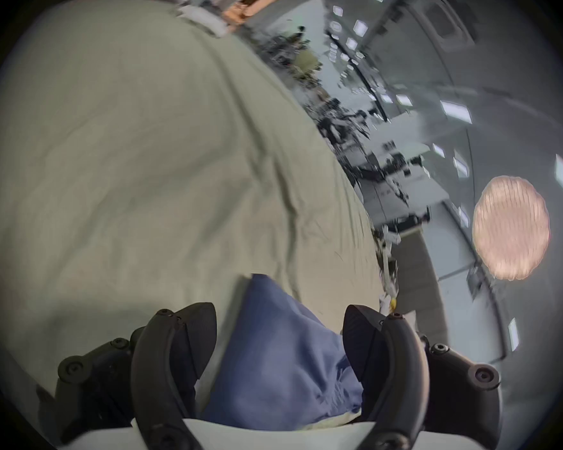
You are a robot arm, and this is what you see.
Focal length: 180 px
Q1. Next, the distance between the surface at column 407, row 272 and the surface at column 155, row 168. A rough figure will do.
A1. 136 centimeters.

Q2. Compute the depth of the surface at column 298, row 131 in camera coordinates. A rough figure will do.
A2. 54 centimeters.

Q3. Of the surface at column 158, row 267 and the surface at column 346, row 89, which is a longer way from the camera?
A3. The surface at column 346, row 89.

Q4. From this vantage point, how far off is the surface at column 155, row 168? A rough figure will do.
A4. 13 centimeters.

Q5. Give me the depth of the surface at column 279, row 259. A rough figure will do.
A5. 22 centimeters.

